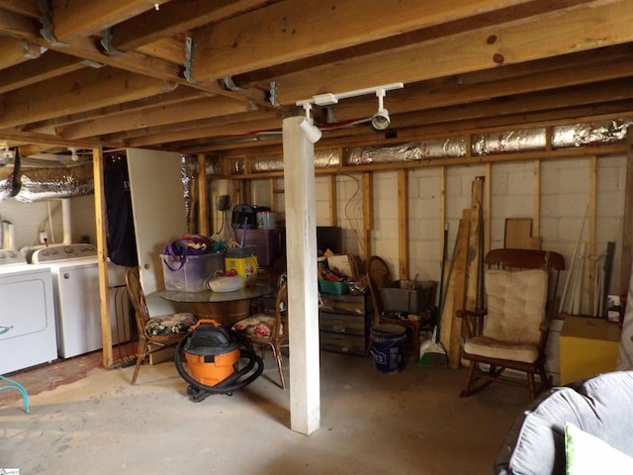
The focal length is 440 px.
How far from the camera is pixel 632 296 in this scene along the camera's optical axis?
2543mm

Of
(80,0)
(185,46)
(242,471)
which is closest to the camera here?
(80,0)

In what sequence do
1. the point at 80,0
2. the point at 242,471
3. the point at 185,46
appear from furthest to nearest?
the point at 242,471 → the point at 185,46 → the point at 80,0

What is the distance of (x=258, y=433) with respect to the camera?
2.76 m

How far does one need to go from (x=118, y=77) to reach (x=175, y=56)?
565 mm

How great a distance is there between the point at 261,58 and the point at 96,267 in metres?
3.44

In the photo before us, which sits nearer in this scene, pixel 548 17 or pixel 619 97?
pixel 548 17

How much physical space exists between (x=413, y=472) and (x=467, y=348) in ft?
3.56

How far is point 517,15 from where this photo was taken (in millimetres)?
1509

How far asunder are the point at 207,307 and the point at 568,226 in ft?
10.1

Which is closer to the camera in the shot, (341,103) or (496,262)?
(341,103)

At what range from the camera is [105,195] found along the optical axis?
164 inches

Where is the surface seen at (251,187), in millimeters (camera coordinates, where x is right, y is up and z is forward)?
(-781, 602, 5270)

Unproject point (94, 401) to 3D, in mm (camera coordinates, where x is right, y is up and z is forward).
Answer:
(-1658, -1223, 3264)

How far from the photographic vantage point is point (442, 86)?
2279 mm

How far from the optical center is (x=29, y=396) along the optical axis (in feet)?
11.1

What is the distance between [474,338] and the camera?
321 cm

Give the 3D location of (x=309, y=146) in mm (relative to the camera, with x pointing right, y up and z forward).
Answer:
(-45, 552, 2664)

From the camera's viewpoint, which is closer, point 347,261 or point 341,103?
point 341,103

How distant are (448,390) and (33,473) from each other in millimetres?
2724

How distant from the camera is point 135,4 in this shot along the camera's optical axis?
4.16 feet

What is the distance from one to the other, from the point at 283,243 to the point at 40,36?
136 inches

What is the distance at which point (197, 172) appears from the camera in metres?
5.02
